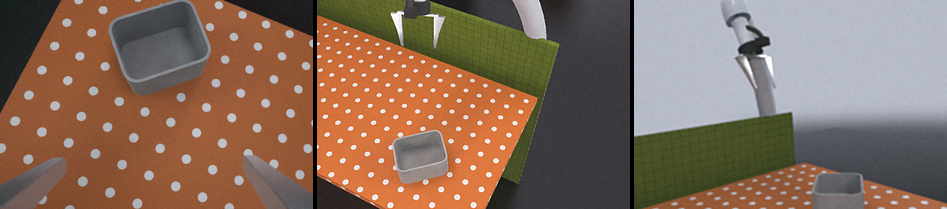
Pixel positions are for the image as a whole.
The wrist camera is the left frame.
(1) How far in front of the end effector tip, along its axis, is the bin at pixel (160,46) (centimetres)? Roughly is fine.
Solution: 39 centimetres
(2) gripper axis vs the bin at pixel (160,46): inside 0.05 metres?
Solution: No
